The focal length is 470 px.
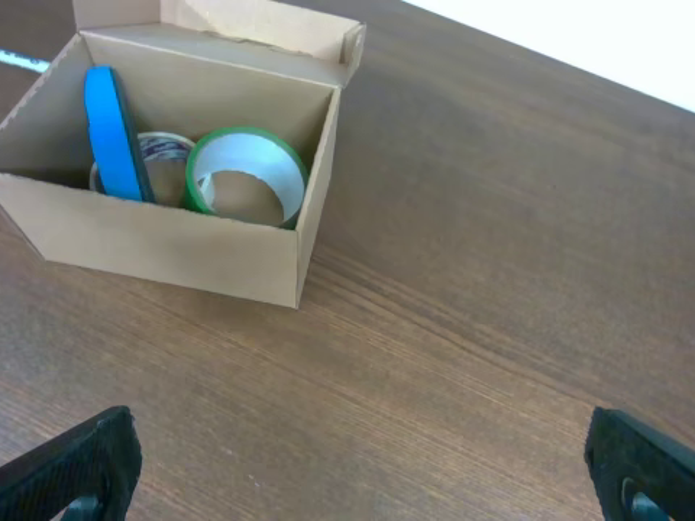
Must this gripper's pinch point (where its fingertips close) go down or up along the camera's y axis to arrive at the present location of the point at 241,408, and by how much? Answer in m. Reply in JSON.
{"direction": "down", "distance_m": 0.065}

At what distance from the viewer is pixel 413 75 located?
52.0 cm

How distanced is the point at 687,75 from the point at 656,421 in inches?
16.50

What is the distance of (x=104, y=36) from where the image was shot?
0.34 metres

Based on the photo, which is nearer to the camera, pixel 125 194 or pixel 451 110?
pixel 125 194

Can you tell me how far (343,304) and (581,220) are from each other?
0.814ft

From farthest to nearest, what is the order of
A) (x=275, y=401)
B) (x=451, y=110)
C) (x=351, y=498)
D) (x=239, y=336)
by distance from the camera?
(x=451, y=110), (x=239, y=336), (x=275, y=401), (x=351, y=498)

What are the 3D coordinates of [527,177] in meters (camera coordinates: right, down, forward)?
(0.180, -0.083, 0.460)

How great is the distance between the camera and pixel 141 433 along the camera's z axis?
30.3cm

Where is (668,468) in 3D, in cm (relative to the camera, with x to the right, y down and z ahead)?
(4.9, 3.2, 6.9)

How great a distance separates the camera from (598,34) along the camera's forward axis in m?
0.53

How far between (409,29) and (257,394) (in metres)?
0.46

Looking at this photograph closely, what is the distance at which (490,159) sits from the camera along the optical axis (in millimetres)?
465

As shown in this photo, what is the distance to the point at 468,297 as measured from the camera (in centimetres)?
38.1

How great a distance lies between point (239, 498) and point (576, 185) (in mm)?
408

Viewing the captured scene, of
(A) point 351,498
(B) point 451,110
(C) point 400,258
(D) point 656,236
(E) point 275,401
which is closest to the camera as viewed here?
(A) point 351,498

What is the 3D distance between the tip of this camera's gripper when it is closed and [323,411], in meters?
0.24

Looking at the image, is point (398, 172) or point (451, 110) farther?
point (451, 110)

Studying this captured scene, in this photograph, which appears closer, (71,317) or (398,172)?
(71,317)

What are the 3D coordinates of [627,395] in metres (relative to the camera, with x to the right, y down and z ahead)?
(0.216, 0.105, 0.352)

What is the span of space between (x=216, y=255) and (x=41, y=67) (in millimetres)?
300

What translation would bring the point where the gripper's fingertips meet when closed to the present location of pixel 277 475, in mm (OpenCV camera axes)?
(-48, 102, 204)

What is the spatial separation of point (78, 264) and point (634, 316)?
0.45 meters

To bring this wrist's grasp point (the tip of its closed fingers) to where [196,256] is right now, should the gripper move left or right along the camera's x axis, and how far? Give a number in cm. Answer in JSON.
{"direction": "left", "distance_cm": 10.3}

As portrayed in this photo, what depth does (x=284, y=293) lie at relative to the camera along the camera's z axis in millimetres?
340

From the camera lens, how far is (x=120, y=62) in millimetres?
355

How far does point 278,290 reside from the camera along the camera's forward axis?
13.27 inches
